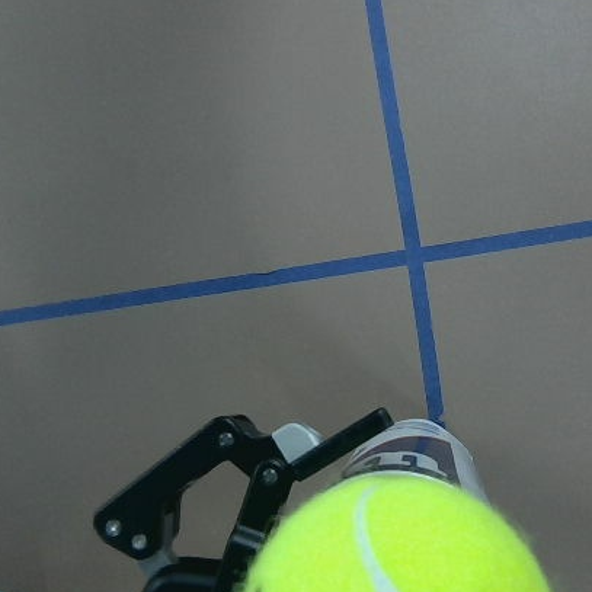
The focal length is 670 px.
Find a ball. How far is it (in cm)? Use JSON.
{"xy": [394, 578], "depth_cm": 11.4}
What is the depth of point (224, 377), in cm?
43.4
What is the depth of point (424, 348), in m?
0.421
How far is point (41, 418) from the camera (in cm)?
44.6
